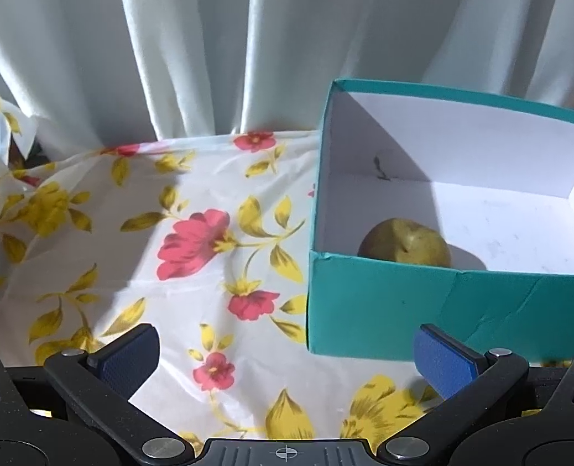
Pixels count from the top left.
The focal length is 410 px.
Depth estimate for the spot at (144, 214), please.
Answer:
About 39.2 cm from the camera.
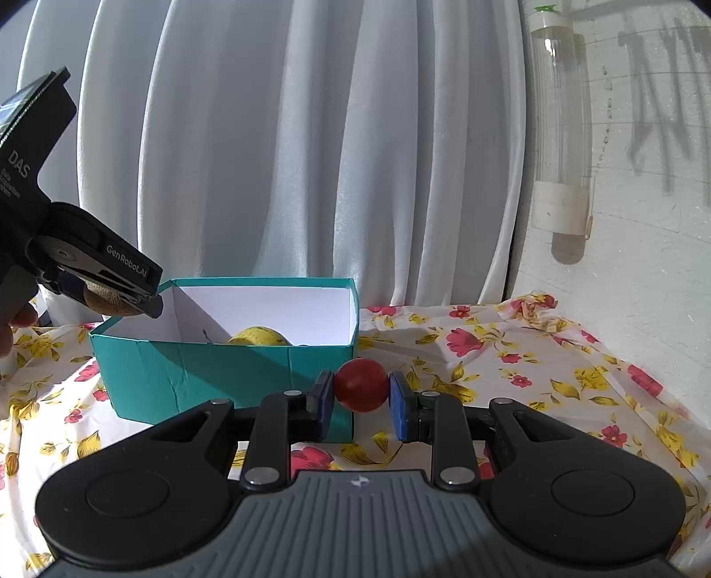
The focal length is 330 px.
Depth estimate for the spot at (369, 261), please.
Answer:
About 58.3 cm from the camera.
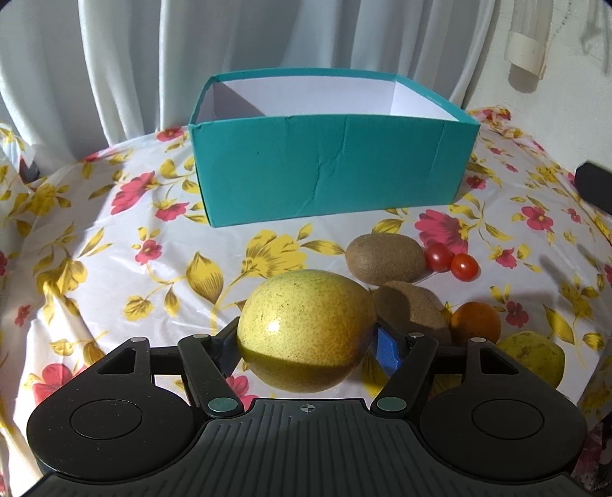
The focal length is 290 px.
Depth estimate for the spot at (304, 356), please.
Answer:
About 10.1 cm from the camera.
